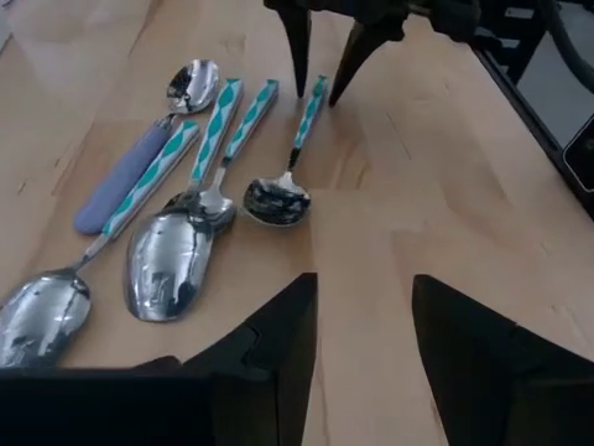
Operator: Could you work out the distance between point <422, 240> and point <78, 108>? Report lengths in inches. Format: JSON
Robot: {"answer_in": 9.7}
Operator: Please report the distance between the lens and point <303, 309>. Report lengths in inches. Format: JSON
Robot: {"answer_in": 3.2}
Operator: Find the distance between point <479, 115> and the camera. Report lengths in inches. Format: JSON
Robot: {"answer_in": 13.0}
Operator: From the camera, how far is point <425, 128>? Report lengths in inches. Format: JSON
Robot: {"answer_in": 12.2}
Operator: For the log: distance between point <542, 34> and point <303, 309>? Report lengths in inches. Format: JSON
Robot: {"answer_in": 27.5}
